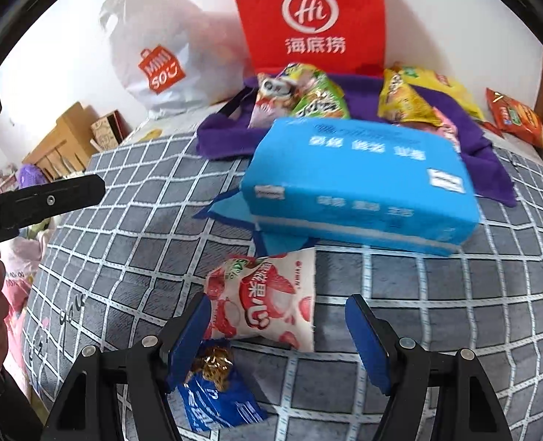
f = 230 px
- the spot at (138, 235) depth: 0.207 m
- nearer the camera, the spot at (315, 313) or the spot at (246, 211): The spot at (315, 313)
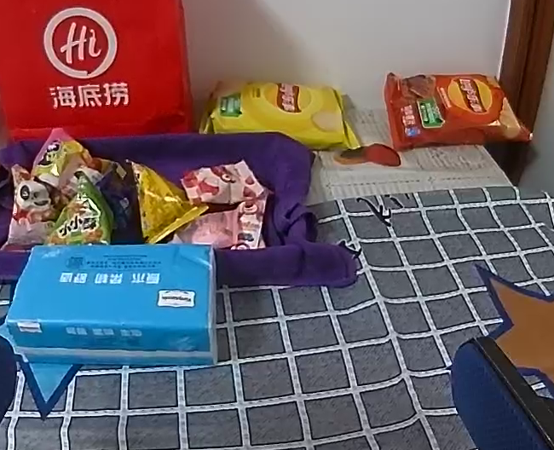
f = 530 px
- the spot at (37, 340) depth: 0.362 m
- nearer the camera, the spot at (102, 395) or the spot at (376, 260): The spot at (102, 395)
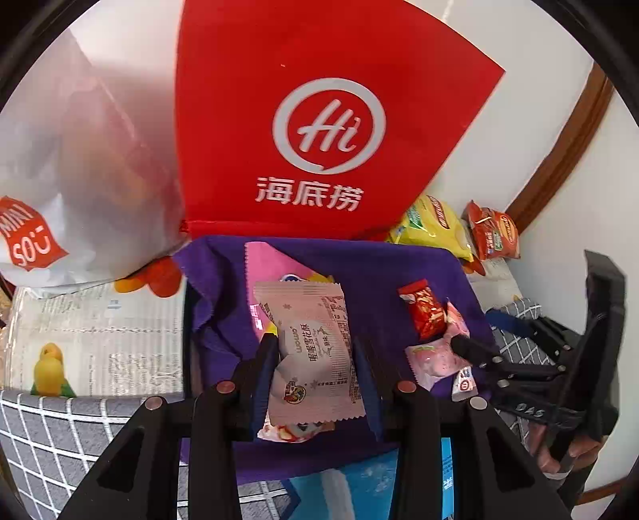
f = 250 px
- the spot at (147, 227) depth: 0.188 m
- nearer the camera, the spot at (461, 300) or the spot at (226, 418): The spot at (226, 418)
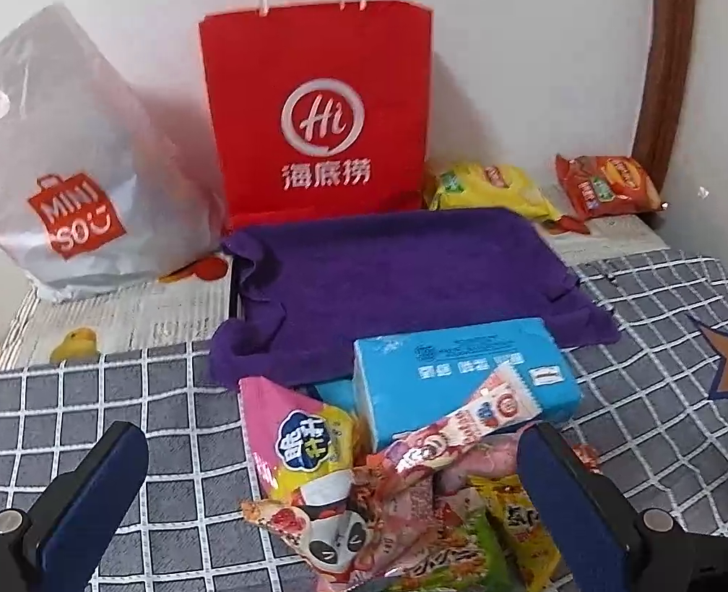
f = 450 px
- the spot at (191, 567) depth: 0.237 m
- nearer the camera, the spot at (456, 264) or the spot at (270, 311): The spot at (270, 311)
